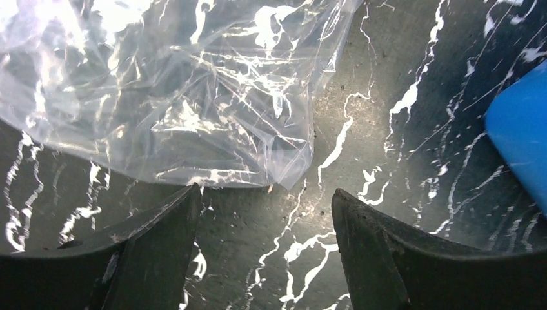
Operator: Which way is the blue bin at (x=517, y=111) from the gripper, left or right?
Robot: Right.
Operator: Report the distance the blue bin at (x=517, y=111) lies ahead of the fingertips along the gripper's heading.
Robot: 0.060 metres.
